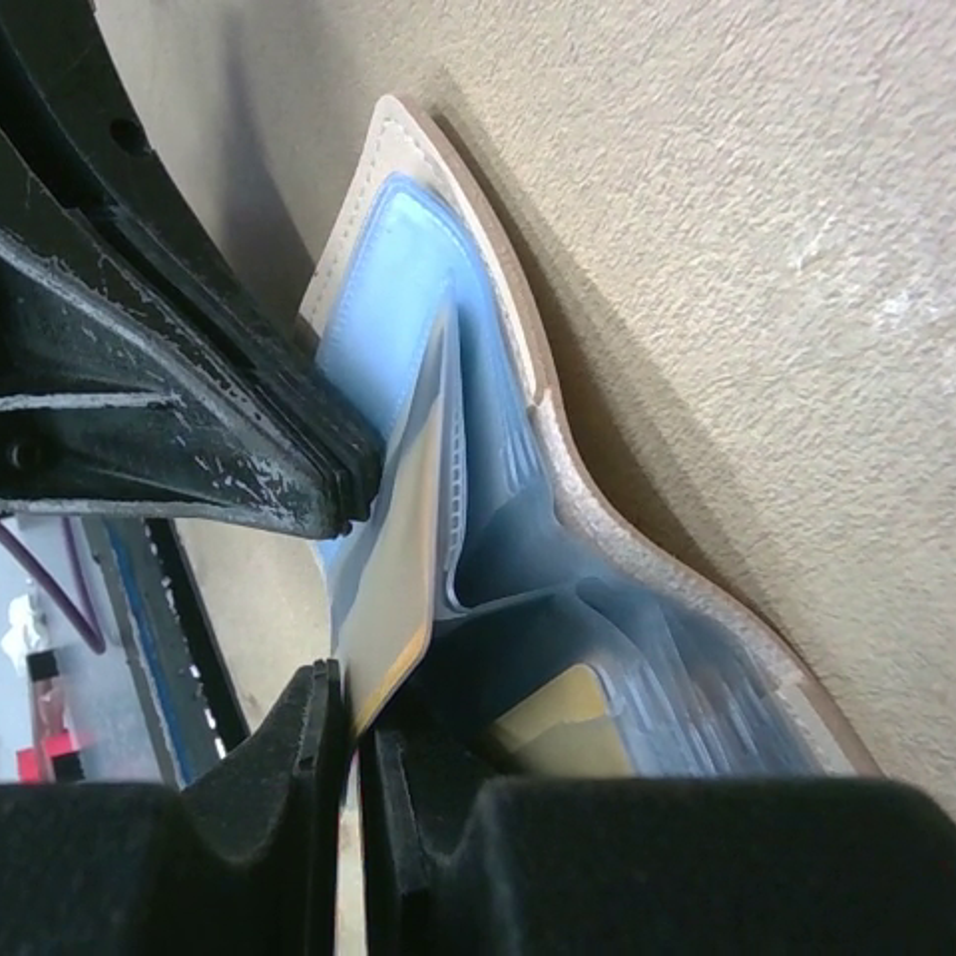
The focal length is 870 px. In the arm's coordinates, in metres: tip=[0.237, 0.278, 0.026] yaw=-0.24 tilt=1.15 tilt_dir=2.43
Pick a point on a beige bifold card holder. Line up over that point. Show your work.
Beige bifold card holder: pixel (586, 658)
Going straight down, the gripper lands at: (452, 672)
Error right in the picture: about 0.039 m
Error up in the picture: about 0.023 m
Picture right, in the arm's axes = (cos(yaw), sin(yaw)) = (cos(-0.24), sin(-0.24)) = (0.971, -0.238)
Picture up, in the arm's axes = (-sin(yaw), cos(yaw)) = (0.238, 0.971)
Move = error right * picture right + error up * picture up = 0.039 * (0.971, -0.238) + 0.023 * (0.238, 0.971) = (0.043, 0.013) m
Goal = tip + move = (0.237, 0.278) + (0.043, 0.013) = (0.280, 0.291) m
Distance to move = sqrt(0.043^2 + 0.013^2) = 0.045 m
Already lined up (within 0.02 m)? 0.045 >= 0.02, so no
